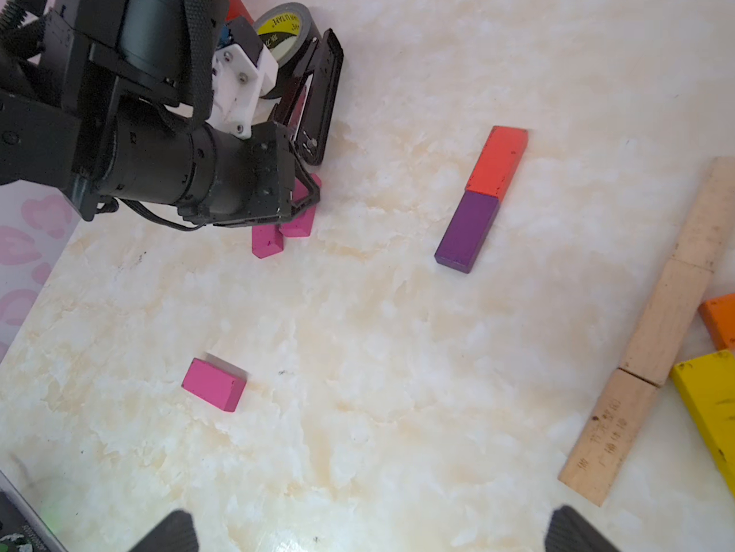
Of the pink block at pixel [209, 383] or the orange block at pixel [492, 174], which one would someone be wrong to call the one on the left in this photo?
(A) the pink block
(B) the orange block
B
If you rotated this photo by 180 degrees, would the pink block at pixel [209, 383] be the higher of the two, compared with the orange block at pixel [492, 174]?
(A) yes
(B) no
A
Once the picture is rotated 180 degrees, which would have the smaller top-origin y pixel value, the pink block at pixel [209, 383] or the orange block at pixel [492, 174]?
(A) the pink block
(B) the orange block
A
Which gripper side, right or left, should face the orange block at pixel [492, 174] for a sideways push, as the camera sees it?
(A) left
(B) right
B
